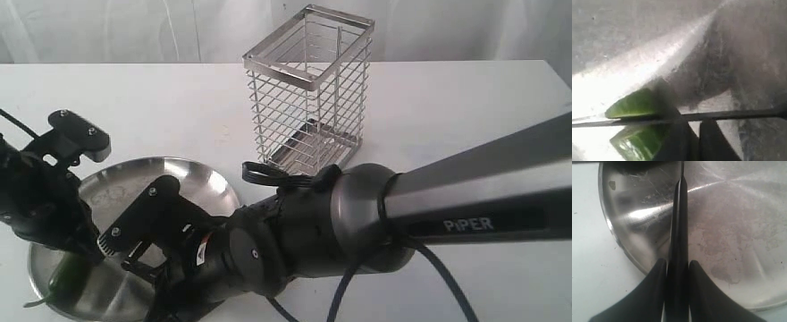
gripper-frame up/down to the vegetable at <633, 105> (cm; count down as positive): -0.3
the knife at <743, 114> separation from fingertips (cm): 5.0
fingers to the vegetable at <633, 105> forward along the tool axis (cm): 2.2
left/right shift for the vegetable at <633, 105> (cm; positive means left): +2.6
